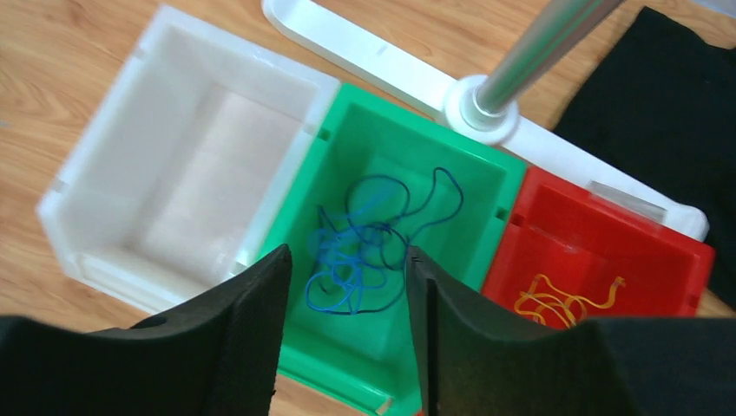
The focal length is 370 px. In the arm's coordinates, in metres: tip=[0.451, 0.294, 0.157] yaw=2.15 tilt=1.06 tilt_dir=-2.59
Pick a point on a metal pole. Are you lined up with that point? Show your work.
Metal pole: pixel (568, 17)
Going straight down, the gripper lands at: (348, 265)
Gap right in the picture: about 0.093 m
Gap up in the picture: about 0.102 m
Picture right, in the arm's axes = (cos(yaw), sin(yaw)) = (cos(2.15), sin(2.15)) = (-0.547, 0.837)
Picture up, in the arm's axes = (-sin(yaw), cos(yaw)) = (-0.837, -0.547)
Move = gap right * picture right + gap up * picture up = 0.093 * (-0.547, 0.837) + 0.102 * (-0.837, -0.547) = (-0.136, 0.022) m
Goal = tip + move = (0.451, 0.294) + (-0.136, 0.022) = (0.315, 0.316) m
Distance to move = sqrt((-0.136)^2 + 0.022^2) = 0.138 m
Lined up (within 0.02 m)? 0.138 >= 0.02, so no
